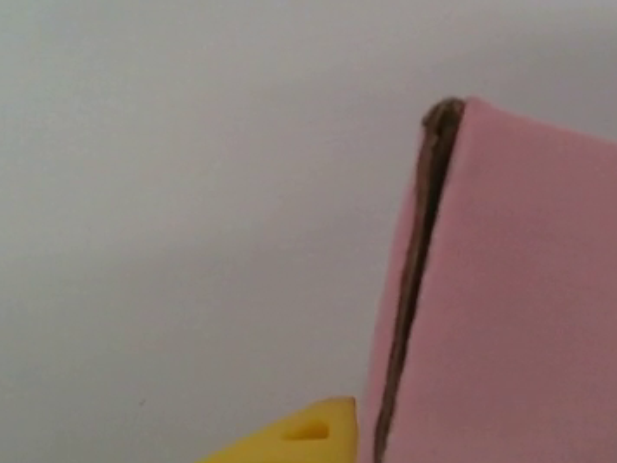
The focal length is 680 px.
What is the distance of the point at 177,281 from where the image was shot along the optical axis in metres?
0.154

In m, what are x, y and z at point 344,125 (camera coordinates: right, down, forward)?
(0.009, -0.026, 0.167)

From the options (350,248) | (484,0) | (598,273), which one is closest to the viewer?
(598,273)

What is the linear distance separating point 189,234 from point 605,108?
4.25 inches

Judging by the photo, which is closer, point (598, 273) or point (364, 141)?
point (598, 273)

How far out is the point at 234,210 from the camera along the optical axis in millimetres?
160

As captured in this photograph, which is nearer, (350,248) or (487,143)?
(487,143)

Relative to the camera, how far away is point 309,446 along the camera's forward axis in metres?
0.078

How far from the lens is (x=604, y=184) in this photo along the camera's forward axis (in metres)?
0.057

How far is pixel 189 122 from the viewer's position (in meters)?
0.170

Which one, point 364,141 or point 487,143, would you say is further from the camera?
point 364,141

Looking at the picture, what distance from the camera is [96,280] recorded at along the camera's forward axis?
15.6 centimetres

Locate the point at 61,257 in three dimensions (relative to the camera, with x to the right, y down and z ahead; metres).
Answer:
(-0.054, 0.005, 0.158)

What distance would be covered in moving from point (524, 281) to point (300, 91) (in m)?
0.126

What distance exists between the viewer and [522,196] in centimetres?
5.6

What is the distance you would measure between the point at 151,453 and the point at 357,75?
100 millimetres

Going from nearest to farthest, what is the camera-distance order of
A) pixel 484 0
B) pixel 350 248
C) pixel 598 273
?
pixel 598 273 → pixel 350 248 → pixel 484 0

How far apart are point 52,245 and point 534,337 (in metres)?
0.131

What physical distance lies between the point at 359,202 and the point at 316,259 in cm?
1.7

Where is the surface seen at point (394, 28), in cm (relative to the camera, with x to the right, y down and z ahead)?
(2.3, -5.4, 17.8)

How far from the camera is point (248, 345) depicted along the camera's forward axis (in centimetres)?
14.8

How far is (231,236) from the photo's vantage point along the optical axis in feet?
0.518
